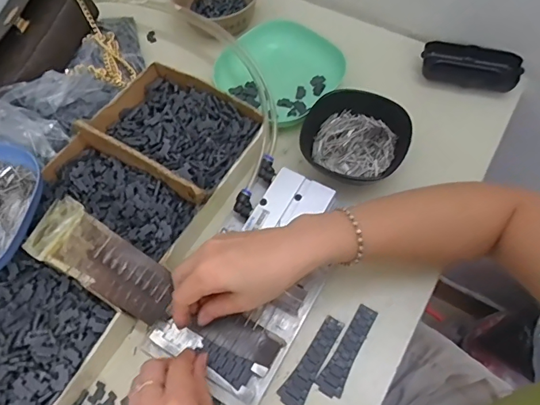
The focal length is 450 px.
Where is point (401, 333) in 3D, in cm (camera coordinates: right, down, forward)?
(12.0, 12.0, 40.8)

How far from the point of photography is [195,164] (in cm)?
47.1

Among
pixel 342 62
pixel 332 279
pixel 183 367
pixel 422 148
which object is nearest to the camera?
pixel 183 367

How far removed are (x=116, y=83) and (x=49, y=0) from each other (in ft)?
0.41

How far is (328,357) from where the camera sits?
0.40 metres

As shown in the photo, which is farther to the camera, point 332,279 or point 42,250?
point 332,279

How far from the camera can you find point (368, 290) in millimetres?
419

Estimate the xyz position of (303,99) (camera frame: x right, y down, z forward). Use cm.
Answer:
(4.1, -12.3, 53.6)

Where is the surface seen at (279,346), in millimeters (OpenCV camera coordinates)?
(8, 126, 391)

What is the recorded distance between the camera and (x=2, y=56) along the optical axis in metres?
0.51

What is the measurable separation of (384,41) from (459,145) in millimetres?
157

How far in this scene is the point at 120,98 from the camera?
513 millimetres

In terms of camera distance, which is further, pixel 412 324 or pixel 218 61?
pixel 218 61

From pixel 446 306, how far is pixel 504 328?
27.5 cm

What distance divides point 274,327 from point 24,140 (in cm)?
32.4

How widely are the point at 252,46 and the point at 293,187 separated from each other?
0.21 m

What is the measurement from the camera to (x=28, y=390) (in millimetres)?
364

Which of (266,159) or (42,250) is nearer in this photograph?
(42,250)

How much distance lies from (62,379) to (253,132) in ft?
0.95

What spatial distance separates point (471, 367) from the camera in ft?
1.89

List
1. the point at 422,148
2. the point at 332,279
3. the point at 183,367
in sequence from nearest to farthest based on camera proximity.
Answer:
the point at 183,367, the point at 332,279, the point at 422,148

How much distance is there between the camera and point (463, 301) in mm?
1096

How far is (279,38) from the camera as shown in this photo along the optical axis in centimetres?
54.4
